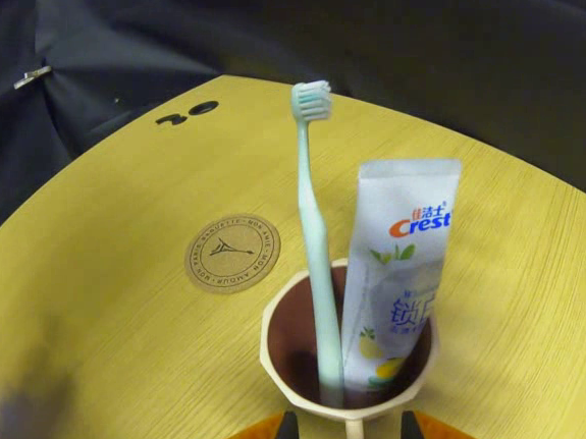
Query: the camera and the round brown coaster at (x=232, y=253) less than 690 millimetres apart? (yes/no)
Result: Yes
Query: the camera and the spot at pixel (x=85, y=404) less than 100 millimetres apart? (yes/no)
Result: No
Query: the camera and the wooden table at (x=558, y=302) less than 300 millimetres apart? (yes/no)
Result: Yes
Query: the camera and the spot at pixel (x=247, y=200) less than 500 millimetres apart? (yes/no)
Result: Yes
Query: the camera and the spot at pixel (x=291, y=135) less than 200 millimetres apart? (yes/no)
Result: No
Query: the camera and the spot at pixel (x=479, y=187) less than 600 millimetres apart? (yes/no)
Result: Yes
